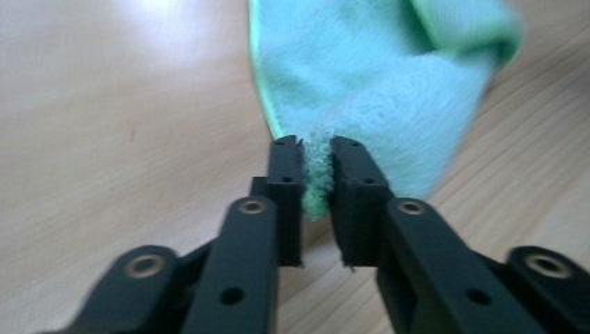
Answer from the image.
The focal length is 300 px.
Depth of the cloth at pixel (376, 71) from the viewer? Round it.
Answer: 20 cm
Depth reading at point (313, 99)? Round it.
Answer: 18 cm
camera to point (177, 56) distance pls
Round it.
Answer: 20 cm
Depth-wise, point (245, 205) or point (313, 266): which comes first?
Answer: point (245, 205)
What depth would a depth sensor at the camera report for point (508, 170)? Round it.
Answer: 18 cm
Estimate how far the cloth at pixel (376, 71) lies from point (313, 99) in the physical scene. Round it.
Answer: 5 cm
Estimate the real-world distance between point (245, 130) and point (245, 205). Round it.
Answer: 10 cm
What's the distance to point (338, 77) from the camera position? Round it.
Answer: 20 cm
